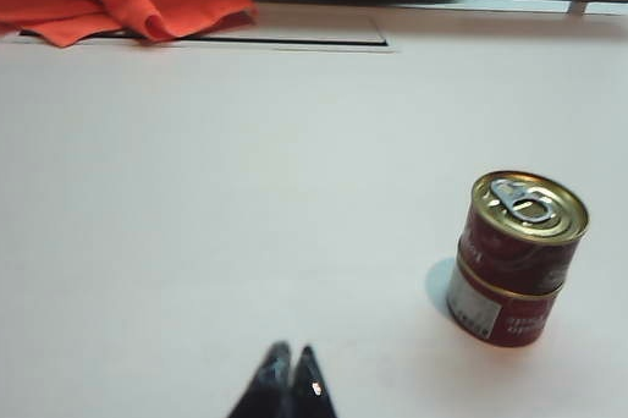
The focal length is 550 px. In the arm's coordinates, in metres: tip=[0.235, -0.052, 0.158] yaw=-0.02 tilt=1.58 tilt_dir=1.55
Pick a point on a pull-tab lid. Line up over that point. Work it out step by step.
Pull-tab lid: at (534, 209)
Spot straight below the gripper: below the image
Gap right in the image ≈ 0.097 m
Gap up in the image ≈ 0.144 m
Image right, in the arm's axes = (cos(yaw), sin(yaw)) = (cos(-0.02), sin(-0.02)) = (1.000, -0.020)
Image up, in the arm's axes = (-sin(yaw), cos(yaw)) = (0.020, 1.000)
Move = gap right × image right + gap up × image up = 0.097 × (1.000, -0.020) + 0.144 × (0.020, 1.000) = (0.100, 0.142) m
Target = tip + move = (0.235, -0.052) + (0.100, 0.142) = (0.335, 0.090) m
Distance to move = √(0.100² + 0.142²) = 0.174 m
Lined up before moving (within 0.02 m)? 0.174 ≥ 0.02, so no
